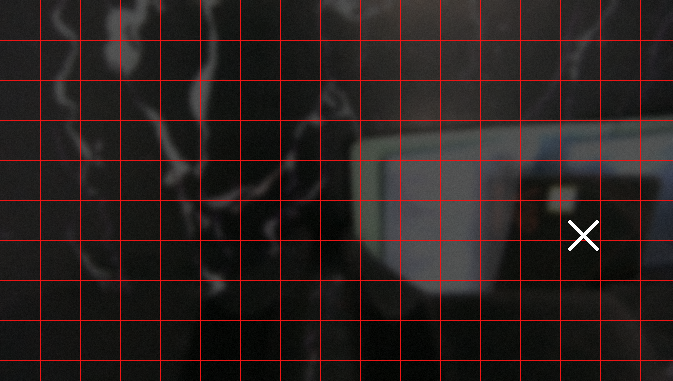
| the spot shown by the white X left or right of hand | right |
